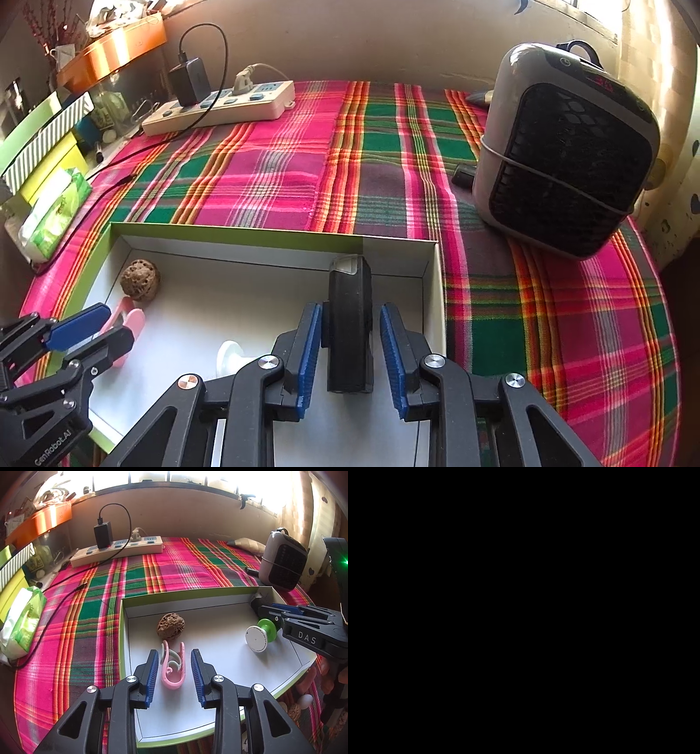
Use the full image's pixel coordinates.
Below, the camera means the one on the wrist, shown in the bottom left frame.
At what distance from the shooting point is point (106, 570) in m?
0.251

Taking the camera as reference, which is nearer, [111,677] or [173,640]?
[111,677]

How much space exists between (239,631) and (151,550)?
266 mm

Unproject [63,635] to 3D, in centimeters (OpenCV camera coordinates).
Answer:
(-15.9, 2.3, 14.5)

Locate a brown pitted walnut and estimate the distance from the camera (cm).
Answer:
[170, 626], 13.3 cm

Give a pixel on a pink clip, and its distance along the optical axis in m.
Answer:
[174,666], 0.119 m

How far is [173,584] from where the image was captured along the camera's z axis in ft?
0.718

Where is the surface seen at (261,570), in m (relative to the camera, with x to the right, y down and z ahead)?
(0.193, -0.106, 0.235)

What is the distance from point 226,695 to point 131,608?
0.446 ft

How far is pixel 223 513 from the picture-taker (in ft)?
1.259

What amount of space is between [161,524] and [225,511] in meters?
0.261

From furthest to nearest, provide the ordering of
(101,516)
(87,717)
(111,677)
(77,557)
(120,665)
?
(101,516) → (77,557) → (111,677) → (120,665) → (87,717)

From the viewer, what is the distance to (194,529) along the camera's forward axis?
17.24 inches

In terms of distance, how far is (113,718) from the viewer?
0.045 meters

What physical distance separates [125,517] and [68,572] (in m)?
0.281

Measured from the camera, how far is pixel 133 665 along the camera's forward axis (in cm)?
13.0

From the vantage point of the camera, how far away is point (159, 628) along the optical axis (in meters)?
0.139

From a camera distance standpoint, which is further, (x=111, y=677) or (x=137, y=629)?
(x=137, y=629)

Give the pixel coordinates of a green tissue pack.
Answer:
(21,623)

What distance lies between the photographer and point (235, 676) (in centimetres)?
12.7
